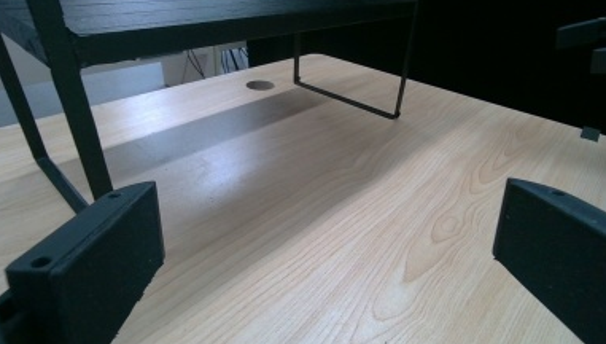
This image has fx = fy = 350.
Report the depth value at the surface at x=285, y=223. 373 mm.
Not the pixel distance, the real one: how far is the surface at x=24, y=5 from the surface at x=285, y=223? 309 mm.
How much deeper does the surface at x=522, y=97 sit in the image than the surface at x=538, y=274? 786 mm.
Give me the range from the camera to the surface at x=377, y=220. 392 mm.
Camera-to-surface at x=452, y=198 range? 442 mm.
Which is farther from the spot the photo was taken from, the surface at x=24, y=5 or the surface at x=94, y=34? The surface at x=24, y=5.
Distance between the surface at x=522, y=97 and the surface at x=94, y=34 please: 950 mm.
